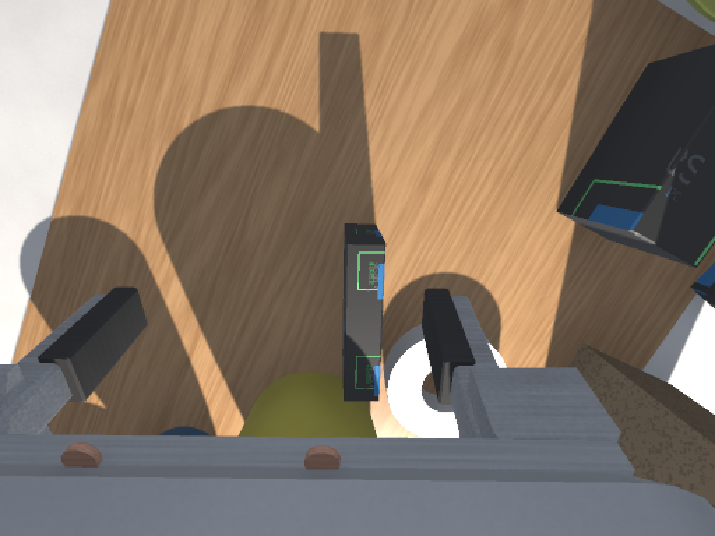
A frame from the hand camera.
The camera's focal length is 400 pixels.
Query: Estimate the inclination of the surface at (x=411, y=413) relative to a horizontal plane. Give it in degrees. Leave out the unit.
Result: 0
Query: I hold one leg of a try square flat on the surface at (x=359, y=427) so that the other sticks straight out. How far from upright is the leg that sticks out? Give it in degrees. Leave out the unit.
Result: 86
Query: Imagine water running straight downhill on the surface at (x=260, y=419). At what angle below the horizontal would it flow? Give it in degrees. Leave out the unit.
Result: 85
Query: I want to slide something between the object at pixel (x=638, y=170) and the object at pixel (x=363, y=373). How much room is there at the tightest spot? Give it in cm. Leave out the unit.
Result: 10.3
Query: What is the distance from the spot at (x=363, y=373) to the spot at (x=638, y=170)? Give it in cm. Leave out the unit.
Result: 15.6
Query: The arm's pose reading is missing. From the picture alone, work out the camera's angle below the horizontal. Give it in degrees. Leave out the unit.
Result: 74
